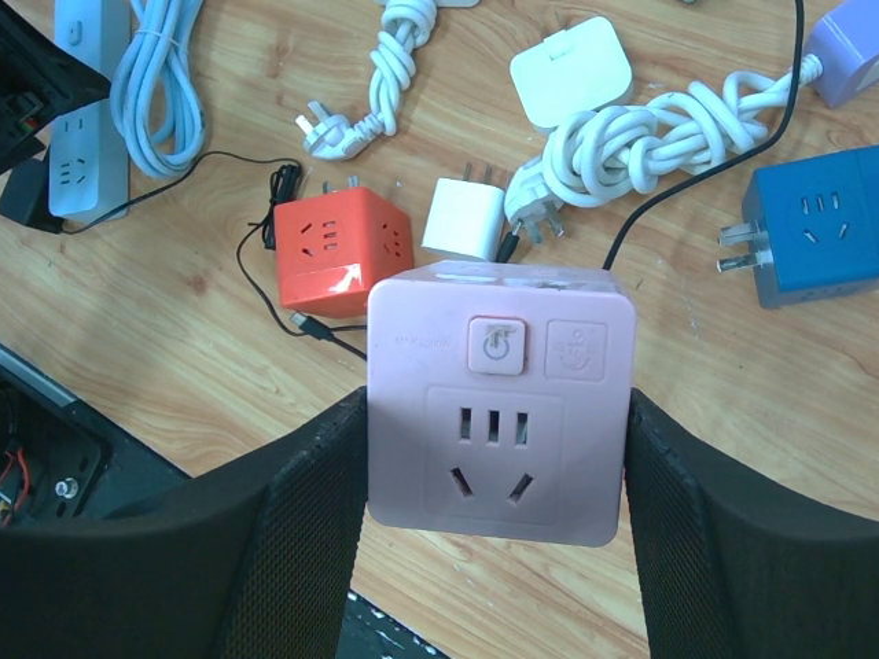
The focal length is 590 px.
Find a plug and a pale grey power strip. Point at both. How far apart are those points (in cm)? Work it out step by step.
Plug: at (500, 339), depth ~ 12.5 cm
Pale grey power strip: at (100, 184), depth ~ 41.0 cm
Offset in the image plane ~ 30.8 cm
Depth offset = 41.0 - 12.5 = 28.5 cm
Total distance = sqrt(offset in the image plane**2 + depth offset**2) = sqrt(30.8**2 + 28.5**2) = 42.0 cm
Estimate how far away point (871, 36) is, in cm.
27.5
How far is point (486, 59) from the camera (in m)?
0.38
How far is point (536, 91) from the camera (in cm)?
34.8
